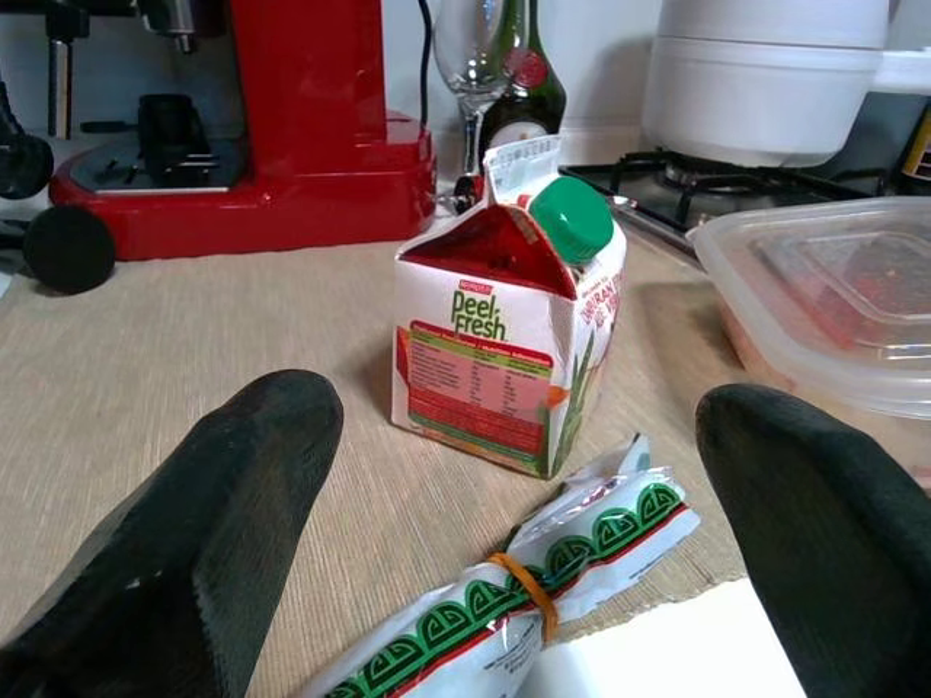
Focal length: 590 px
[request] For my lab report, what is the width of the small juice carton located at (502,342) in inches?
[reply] It's about 3.2 inches across.
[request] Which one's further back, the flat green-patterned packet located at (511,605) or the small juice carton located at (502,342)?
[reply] That would be the small juice carton.
